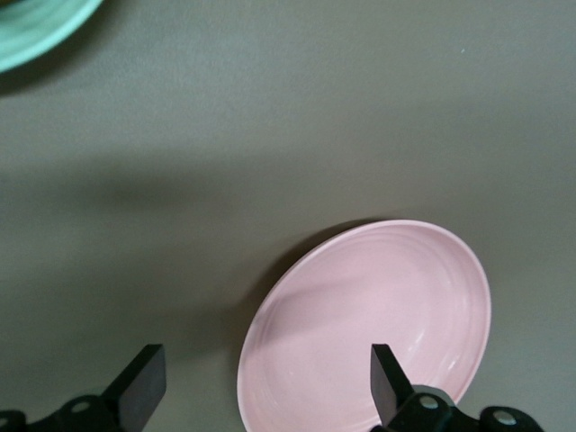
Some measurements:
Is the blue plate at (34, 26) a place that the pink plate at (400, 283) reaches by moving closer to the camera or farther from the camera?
Closer
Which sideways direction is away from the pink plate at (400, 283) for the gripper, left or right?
Left
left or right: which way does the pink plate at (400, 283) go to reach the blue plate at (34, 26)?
Left
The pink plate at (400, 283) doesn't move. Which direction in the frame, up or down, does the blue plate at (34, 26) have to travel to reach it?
Down
